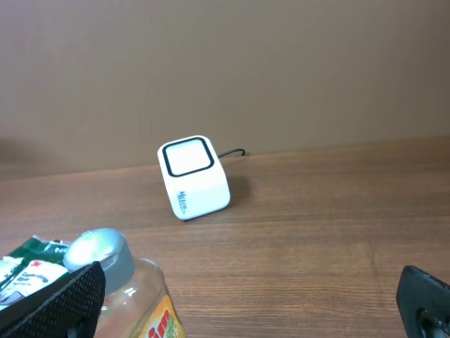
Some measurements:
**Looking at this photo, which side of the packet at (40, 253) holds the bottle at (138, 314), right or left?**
Right

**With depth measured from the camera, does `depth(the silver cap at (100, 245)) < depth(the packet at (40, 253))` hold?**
Yes

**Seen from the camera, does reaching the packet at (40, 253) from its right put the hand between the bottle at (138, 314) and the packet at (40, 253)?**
Yes

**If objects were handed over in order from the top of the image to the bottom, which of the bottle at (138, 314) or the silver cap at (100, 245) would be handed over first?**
The silver cap

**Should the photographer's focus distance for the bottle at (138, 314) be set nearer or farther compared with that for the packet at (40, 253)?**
Nearer

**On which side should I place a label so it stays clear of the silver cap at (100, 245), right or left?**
Right

